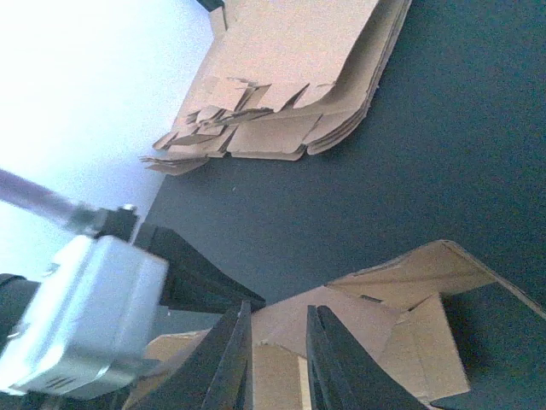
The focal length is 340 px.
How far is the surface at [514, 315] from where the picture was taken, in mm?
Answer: 196 millimeters
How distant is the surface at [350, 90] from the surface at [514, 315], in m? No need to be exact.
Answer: 0.26 meters
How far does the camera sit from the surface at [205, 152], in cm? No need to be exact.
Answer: 57 centimeters
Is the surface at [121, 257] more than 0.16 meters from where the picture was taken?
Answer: no
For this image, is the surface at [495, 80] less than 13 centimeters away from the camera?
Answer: no
